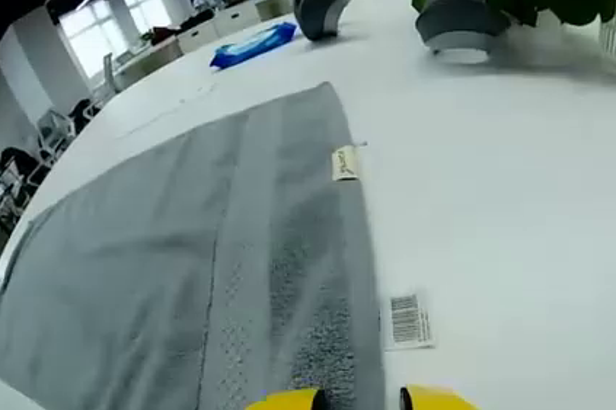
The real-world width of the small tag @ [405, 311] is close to 2.0 cm.
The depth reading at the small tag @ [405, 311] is 14.7 cm.
